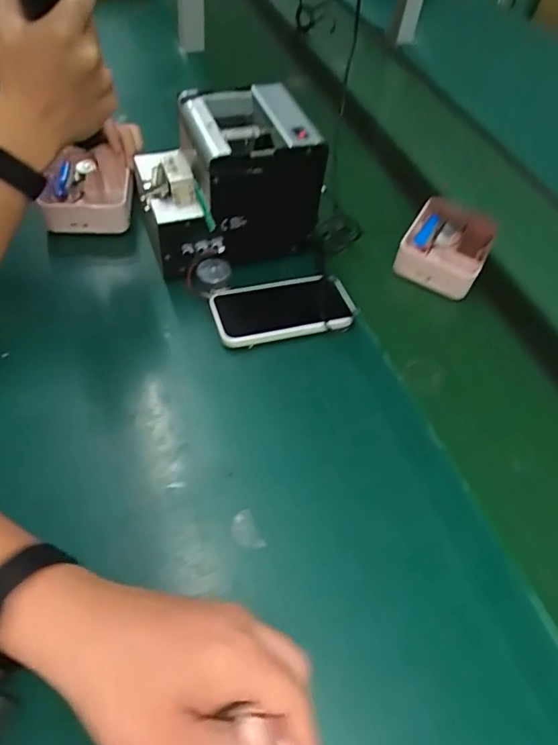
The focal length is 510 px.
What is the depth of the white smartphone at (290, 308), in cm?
56.0
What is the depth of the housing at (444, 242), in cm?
64.5
